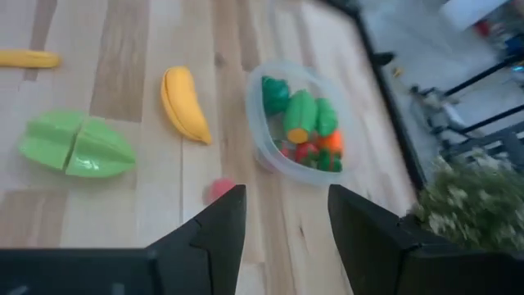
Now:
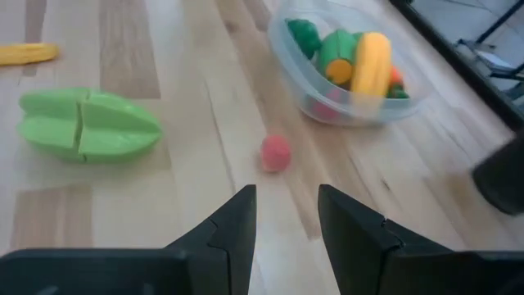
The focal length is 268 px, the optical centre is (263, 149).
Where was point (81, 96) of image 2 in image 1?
[77, 130]
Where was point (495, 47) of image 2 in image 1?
[459, 103]
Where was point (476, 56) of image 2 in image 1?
[441, 106]
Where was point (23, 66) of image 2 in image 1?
[25, 69]
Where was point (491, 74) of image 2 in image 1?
[447, 127]
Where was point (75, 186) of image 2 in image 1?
[54, 192]
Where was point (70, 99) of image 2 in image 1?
[68, 131]
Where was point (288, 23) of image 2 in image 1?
[264, 82]
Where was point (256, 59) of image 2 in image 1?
[232, 99]
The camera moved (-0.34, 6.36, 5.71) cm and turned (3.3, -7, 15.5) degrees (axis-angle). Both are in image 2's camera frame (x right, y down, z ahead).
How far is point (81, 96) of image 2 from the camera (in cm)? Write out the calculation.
In image 1: (77, 130)
Lens distortion: small
Corrected for the turn = (77, 130) rotated by (-3.3, 7, -15.5) degrees = (125, 189)
Parallax in y = 189 - 96 = 93 px
Pixels from centre = 189 - 149 = 40 px
Depth = (focal length * move down - pixels from centre * move ahead) / parallax = (268 * 6.36 - 40 * 5.71) / 93 = (1704.48 - 228.4) / 93 = 1476.08 / 93 = 15.9 cm
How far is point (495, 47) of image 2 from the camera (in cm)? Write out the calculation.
In image 1: (459, 103)
Lens distortion: small
Corrected for the turn = (459, 103) rotated by (-3.3, 7, -15.5) degrees = (491, 55)
Parallax in y = 55 - 47 = 8 px, too small to triangulate
Estimated depth: about 279.5 cm
